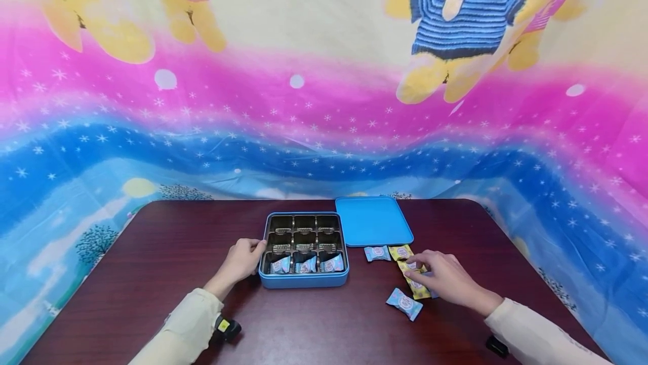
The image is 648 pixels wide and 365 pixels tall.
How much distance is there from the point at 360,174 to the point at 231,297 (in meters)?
0.428

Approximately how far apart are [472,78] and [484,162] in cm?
30.4

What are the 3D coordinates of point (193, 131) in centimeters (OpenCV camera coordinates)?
(-27.8, -12.5, 52.1)

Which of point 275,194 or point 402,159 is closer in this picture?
point 402,159

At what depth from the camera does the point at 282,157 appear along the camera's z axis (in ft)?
1.885

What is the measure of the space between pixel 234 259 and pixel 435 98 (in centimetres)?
50.8

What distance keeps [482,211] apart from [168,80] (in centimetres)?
87.3

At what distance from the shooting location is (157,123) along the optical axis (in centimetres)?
47.8

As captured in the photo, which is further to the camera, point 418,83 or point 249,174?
point 249,174

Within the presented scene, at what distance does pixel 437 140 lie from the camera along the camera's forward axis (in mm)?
627

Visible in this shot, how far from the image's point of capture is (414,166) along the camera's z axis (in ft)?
2.203

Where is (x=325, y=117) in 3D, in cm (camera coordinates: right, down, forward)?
(1.1, -15.0, 49.4)

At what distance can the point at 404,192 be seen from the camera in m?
0.727

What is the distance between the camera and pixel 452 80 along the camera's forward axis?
1.393 ft

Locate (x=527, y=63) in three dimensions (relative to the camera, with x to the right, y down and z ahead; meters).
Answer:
(0.419, -0.268, 0.481)

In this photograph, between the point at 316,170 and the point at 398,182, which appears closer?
the point at 316,170

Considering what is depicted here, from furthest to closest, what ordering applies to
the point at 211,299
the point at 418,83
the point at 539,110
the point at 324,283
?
1. the point at 539,110
2. the point at 324,283
3. the point at 418,83
4. the point at 211,299

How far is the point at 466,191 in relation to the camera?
2.402 ft

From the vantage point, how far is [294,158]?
0.573 m

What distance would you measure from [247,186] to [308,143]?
239 millimetres

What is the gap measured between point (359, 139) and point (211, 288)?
42.5cm

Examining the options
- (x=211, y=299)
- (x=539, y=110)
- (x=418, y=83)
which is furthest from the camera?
(x=539, y=110)

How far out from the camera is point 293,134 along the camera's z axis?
0.522 metres
